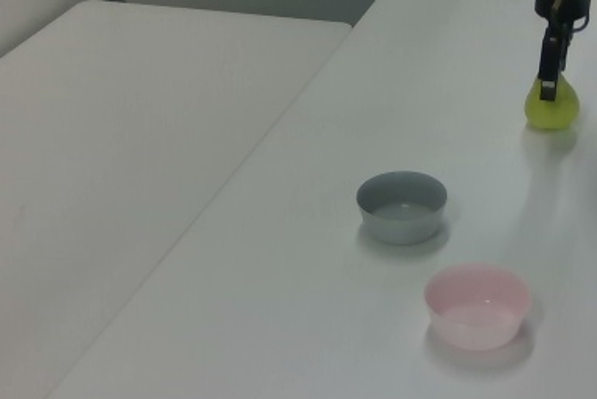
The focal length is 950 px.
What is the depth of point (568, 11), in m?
1.28
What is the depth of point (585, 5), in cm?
128.7
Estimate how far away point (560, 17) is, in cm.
128.9
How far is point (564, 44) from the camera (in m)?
1.32
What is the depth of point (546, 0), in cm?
128.5
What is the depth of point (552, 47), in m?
1.29
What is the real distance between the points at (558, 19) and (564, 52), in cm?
5.1
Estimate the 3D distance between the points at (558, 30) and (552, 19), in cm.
1.8
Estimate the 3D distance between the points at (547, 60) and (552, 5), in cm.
7.2
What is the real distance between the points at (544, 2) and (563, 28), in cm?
4.6
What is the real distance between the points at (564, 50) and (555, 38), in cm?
3.5
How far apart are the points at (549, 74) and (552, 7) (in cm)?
9.0
